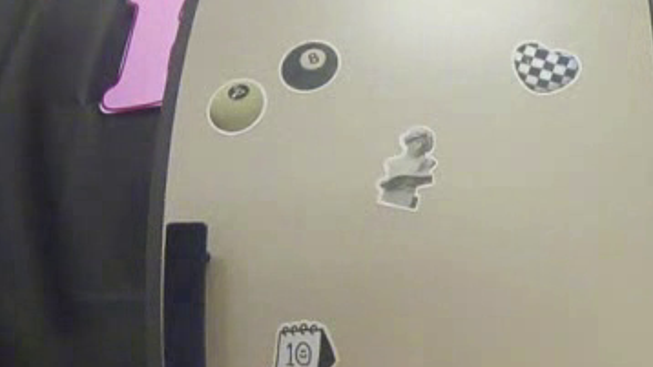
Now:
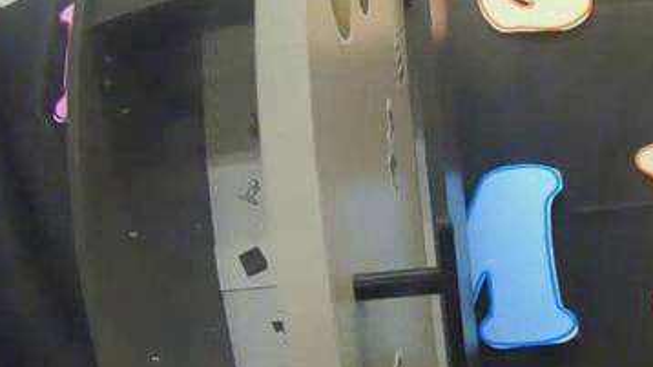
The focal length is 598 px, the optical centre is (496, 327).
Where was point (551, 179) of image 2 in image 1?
out of view
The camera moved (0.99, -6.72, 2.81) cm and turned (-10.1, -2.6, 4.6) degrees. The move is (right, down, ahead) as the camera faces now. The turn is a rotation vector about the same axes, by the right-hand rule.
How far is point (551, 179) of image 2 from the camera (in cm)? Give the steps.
In image 1: out of view, so can't triangulate
Estimated depth ≈ 89.6 cm
